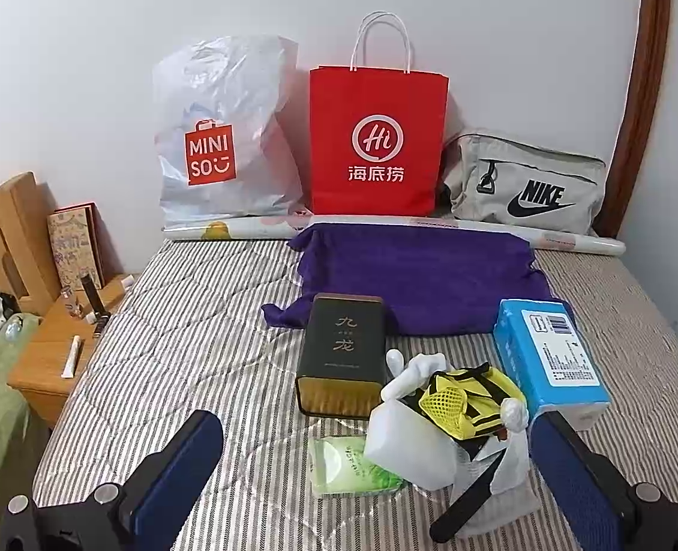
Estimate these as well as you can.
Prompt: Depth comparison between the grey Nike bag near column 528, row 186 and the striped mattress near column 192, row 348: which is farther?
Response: The grey Nike bag.

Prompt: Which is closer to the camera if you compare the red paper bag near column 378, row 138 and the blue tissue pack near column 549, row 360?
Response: The blue tissue pack.

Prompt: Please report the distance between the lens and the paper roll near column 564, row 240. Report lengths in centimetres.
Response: 60.0 cm.

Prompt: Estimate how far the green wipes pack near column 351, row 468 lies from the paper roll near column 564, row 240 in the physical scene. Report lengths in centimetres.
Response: 57.7 cm.

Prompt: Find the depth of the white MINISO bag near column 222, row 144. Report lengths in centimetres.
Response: 53.8 cm.

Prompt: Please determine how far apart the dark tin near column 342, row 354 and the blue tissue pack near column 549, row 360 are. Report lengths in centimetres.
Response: 20.9 cm.

